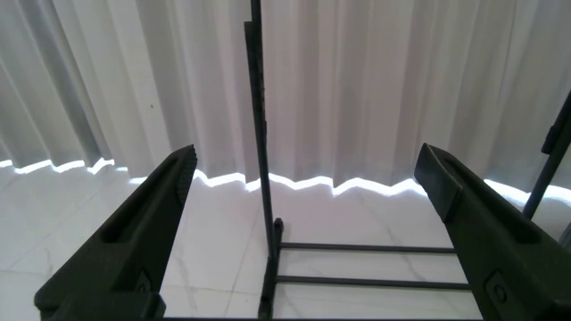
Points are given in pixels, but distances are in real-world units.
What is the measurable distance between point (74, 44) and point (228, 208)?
37.64 inches

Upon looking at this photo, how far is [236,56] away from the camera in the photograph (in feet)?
3.741

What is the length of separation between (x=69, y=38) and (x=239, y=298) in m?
1.256

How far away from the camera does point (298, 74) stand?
115.6cm

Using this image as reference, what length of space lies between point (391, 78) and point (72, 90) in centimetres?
144.8

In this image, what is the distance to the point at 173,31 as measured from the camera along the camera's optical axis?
1150 mm

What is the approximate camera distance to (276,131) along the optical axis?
1.315 metres

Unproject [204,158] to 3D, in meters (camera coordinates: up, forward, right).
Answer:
(0.013, 1.396, -0.379)

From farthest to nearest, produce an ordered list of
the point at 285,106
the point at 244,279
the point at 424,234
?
the point at 285,106, the point at 424,234, the point at 244,279

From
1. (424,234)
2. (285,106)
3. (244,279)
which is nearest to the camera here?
(244,279)

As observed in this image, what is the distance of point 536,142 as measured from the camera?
3.872 ft

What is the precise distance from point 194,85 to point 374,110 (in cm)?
76.5

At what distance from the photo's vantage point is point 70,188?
135.0 centimetres

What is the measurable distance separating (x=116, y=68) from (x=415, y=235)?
4.518ft

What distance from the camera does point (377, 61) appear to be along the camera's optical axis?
1104mm

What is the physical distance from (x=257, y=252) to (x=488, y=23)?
1.124m

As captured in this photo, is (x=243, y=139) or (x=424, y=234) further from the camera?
(x=243, y=139)

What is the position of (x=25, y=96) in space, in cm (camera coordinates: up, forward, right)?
(30.7, 137.6, -123.4)

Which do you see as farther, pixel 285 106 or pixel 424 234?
pixel 285 106

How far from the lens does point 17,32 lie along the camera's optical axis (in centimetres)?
122.4

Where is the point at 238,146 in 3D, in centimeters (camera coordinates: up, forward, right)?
(6.6, 134.2, -20.7)

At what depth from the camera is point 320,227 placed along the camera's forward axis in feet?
3.644

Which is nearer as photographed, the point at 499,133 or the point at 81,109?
the point at 499,133
